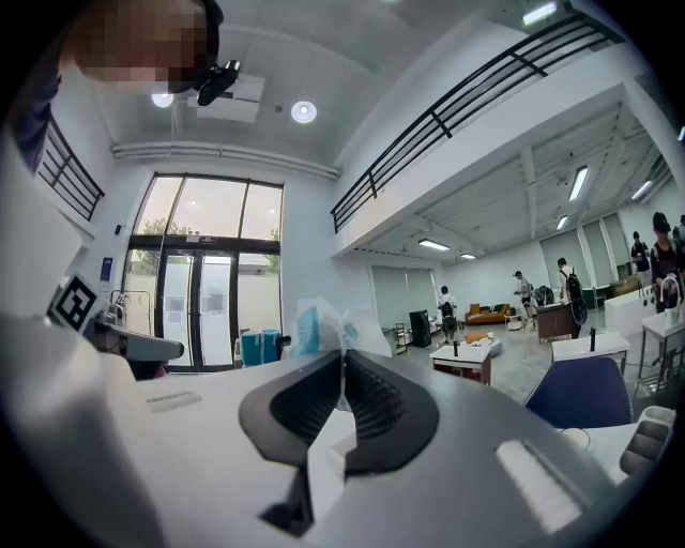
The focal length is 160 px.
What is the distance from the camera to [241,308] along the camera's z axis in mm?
2956

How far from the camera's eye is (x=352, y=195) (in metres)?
3.518

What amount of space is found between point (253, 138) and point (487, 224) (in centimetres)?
607.3

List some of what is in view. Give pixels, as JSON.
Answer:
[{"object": "wrapper", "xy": [320, 325]}]

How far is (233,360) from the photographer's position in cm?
264.9

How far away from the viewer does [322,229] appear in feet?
12.780

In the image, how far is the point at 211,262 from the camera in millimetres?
2843

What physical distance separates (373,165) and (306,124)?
2.348 meters

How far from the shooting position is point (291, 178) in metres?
3.791

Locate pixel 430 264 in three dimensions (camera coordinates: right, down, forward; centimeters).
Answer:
(326.3, -24.6, 572.0)

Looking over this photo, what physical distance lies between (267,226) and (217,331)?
2.555 meters

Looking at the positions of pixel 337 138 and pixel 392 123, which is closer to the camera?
pixel 392 123

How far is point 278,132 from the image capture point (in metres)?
3.264

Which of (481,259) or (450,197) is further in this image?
(481,259)

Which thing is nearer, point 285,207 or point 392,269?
point 285,207

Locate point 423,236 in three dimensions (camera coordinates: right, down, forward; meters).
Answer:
(1.813, -0.821, 3.485)

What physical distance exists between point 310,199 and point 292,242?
52.15 inches

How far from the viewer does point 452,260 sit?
5.227 meters
